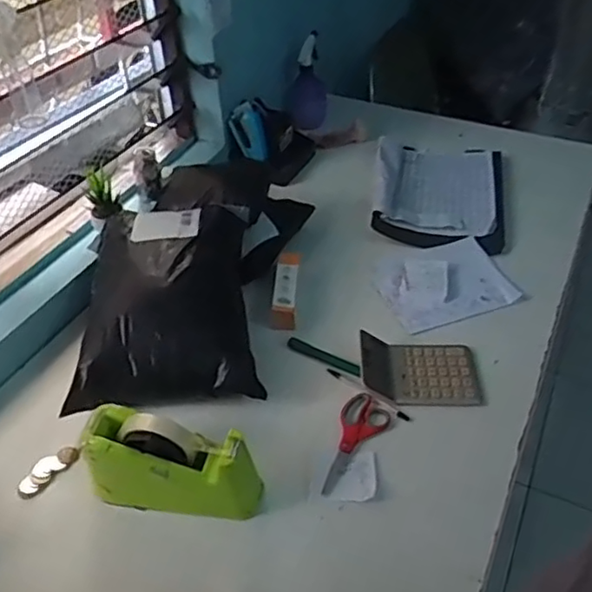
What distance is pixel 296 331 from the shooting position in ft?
3.03

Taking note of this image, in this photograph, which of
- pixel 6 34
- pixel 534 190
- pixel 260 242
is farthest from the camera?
pixel 534 190

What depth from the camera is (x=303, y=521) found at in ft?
2.35

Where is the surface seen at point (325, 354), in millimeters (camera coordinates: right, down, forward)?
(44, 86, 894)

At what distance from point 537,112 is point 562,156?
0.89 meters

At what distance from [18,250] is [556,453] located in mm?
1408

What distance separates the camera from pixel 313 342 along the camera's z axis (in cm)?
91.1

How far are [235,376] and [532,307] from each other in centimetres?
48.6

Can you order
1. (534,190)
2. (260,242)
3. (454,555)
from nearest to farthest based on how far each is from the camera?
1. (454,555)
2. (260,242)
3. (534,190)

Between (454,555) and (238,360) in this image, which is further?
(238,360)

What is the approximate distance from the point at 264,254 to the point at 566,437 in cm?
113.7

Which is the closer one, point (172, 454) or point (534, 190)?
point (172, 454)

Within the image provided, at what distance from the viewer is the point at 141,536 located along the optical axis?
0.70m

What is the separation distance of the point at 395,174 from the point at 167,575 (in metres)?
0.86

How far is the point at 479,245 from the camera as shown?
1.07 metres

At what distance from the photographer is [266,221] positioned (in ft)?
3.37

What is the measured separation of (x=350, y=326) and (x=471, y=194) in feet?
1.40

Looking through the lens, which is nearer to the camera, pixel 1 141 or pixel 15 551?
pixel 15 551

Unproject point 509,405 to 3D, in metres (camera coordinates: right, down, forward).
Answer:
(0.289, 0.148, 0.821)

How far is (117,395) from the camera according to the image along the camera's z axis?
808mm

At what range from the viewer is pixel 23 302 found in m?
0.92

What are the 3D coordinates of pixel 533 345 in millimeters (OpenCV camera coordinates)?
(351, 73, 900)

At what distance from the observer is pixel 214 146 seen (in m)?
1.22
